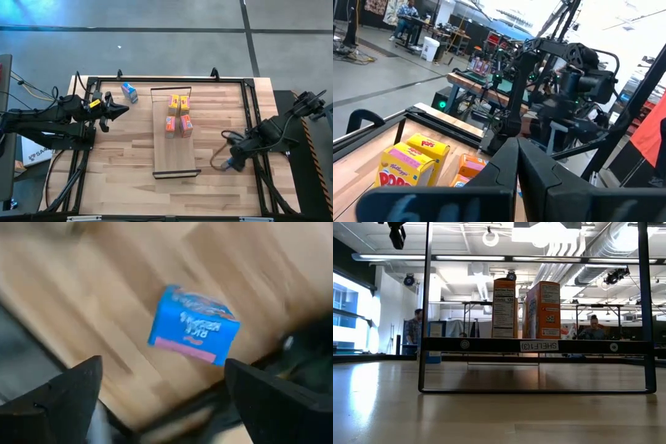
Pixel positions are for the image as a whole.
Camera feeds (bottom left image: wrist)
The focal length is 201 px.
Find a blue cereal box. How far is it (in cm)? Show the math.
Location: (193, 327)
Edges: (156, 313), (234, 337)
Size in the image = √((234 - 156)² + (337 - 313)²) = 82 px
True size ≈ 6.9 cm
Distance = focal length × true size / size in the image = 201 × 6.9 / 82 = 16.9 cm
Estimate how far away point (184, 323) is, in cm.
17.1
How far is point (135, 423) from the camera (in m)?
0.393
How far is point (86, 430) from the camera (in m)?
0.085
